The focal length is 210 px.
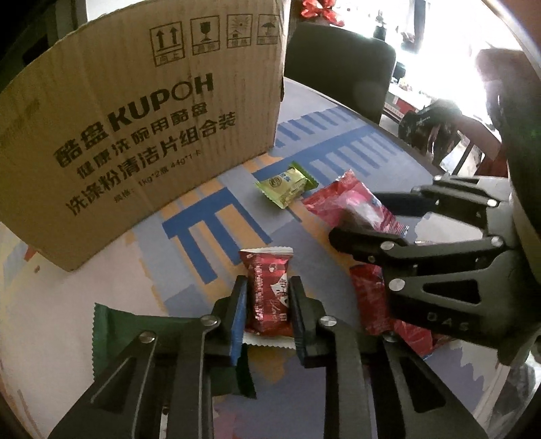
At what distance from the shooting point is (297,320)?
0.084 meters

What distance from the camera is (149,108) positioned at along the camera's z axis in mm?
86

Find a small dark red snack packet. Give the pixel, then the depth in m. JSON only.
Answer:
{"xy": [268, 286], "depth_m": 0.110}

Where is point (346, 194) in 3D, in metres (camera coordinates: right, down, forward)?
(0.049, -0.023, 0.124)

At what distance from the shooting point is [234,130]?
0.141 m

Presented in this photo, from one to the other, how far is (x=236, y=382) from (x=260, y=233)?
0.323ft

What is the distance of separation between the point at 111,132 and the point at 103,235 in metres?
0.082

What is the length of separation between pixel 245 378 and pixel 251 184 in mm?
141

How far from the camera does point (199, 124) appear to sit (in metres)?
0.118

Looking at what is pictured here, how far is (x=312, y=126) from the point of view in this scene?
0.723 ft

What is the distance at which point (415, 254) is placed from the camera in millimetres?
75

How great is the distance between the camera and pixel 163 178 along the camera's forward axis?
13.1cm

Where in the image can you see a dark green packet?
(136, 334)

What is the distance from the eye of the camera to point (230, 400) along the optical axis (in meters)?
0.089

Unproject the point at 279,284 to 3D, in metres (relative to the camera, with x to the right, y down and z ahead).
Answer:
(0.006, 0.030, 0.111)

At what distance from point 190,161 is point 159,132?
0.037 metres

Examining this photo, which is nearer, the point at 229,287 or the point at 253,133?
the point at 229,287

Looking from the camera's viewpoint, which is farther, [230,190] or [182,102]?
[230,190]

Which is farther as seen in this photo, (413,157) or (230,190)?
(413,157)
